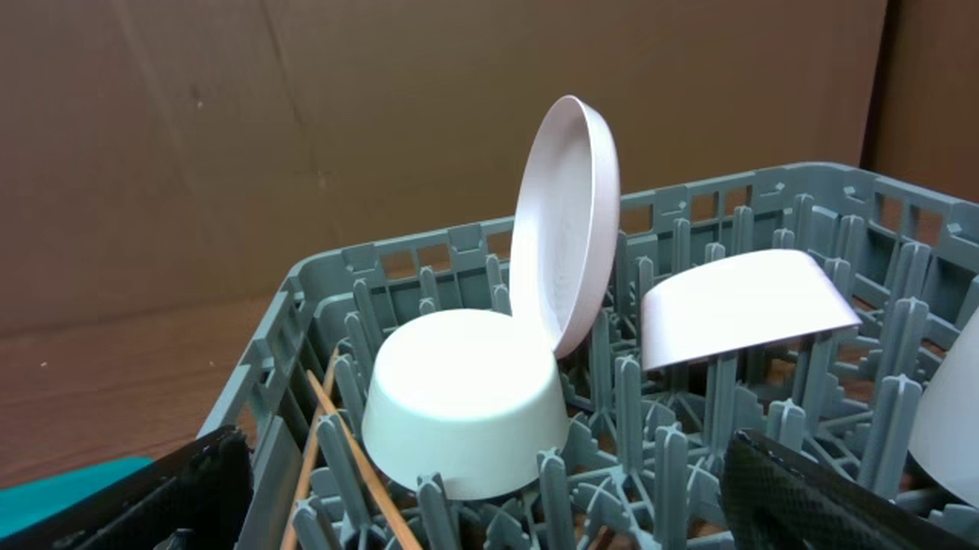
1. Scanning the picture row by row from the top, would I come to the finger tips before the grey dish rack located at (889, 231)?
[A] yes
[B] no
B
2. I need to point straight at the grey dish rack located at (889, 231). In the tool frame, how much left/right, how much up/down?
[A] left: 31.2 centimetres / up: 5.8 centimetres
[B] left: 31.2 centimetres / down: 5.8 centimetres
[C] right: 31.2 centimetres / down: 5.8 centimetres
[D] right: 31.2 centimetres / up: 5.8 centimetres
C
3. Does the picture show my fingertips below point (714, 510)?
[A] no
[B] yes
A
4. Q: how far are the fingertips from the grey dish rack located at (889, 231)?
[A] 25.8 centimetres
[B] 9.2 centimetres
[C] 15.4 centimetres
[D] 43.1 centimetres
D
